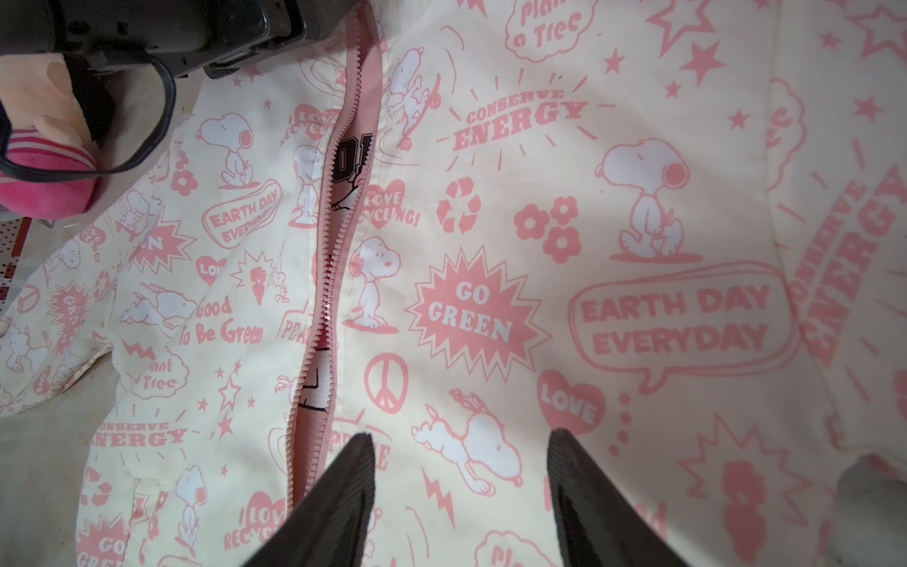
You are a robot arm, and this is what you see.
| the zipper at 326,308 left/right of gripper | left |
| the zipper at 326,308 approach depth from the jaw tips | 11 centimeters |
